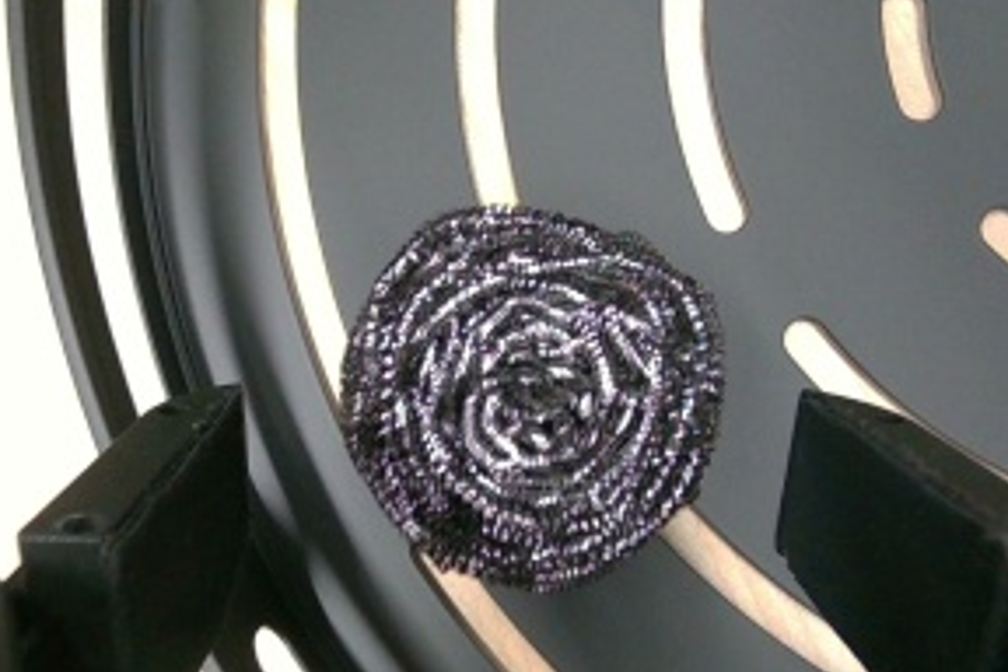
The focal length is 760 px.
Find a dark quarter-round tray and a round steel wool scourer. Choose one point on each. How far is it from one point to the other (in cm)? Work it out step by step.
Dark quarter-round tray: at (355, 92), depth ≈ 15.2 cm
Round steel wool scourer: at (537, 358), depth ≈ 10.8 cm
Gap across the image ≈ 6.2 cm
Depth gap = 15.2 - 10.8 = 4.4 cm
Straight-line distance = √(gap across the image² + depth gap²) = √(6.2² + 4.4²) = 7.6 cm
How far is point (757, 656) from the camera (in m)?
0.14
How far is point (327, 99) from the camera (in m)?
0.15
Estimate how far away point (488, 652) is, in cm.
14.9
